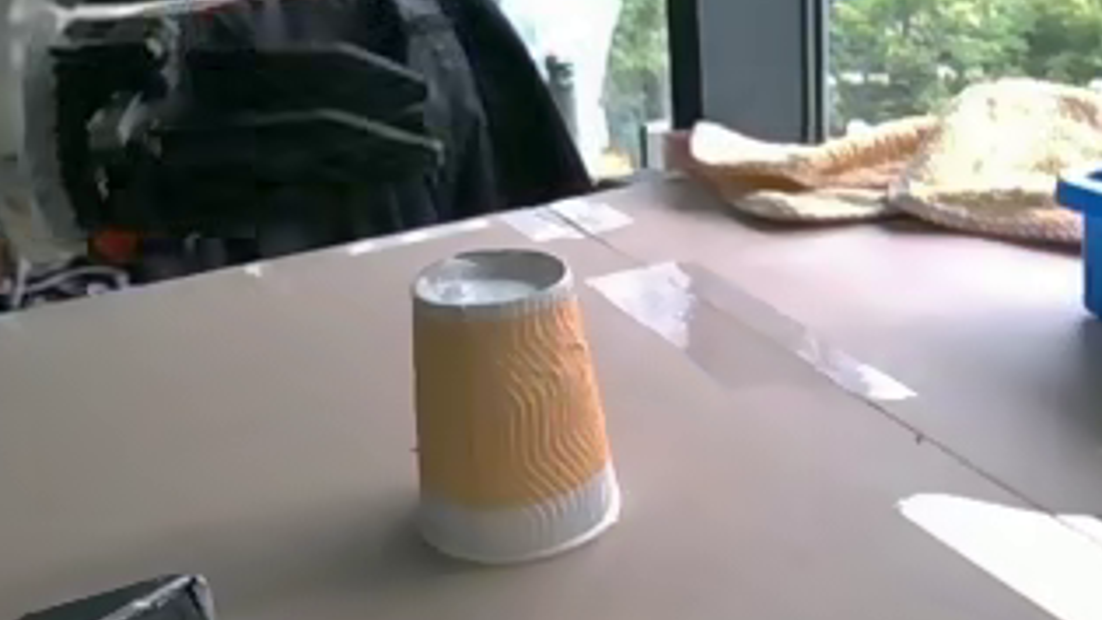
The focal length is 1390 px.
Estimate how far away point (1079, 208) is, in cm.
57.3
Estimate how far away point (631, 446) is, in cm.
52.1
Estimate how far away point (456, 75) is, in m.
1.092
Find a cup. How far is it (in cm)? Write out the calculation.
Location: (516, 471)
Edges: (508, 249), (521, 557)
Apparent span = sqrt((521 - 508)^2 + (557 - 249)^2) = 308 px
True span: about 10.2 cm
Distance from the camera = focal length * true span / apparent span = 1390 * 10.2 / 308 = 46.0 cm
